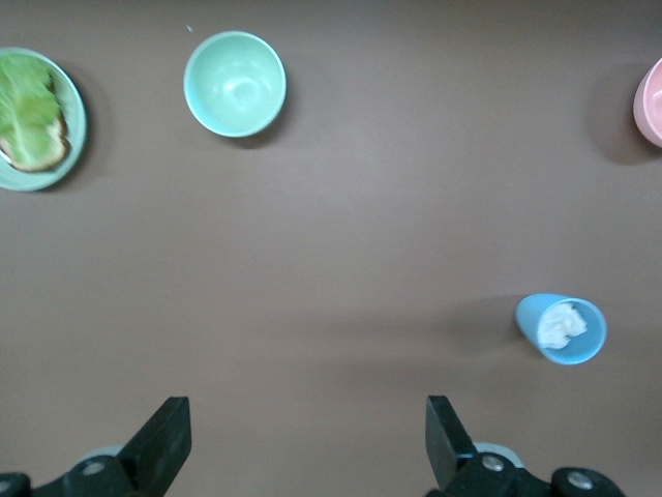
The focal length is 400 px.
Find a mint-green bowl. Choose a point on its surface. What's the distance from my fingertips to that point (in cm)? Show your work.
Where the fingertips would meet: pixel (309, 404), depth: about 16.4 cm
Mint-green bowl: pixel (235, 85), depth: about 56.1 cm
Forward = object depth - fingertip depth = 56.1 - 16.4 = 39.7 cm
Right of the fingertips: about -12.9 cm
Down from the fingertips: about -29.8 cm
Distance = sqrt(forward^2 + right^2 + down^2) = sqrt(39.7^2 + (-12.9)^2 + (-29.8)^2) = 51.3 cm
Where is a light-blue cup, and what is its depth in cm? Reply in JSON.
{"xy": [582, 347], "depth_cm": 50.1}
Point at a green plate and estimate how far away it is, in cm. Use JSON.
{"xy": [12, 180], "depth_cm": 59.6}
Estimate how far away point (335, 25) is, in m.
0.559
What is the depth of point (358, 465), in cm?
60.5
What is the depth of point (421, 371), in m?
0.587
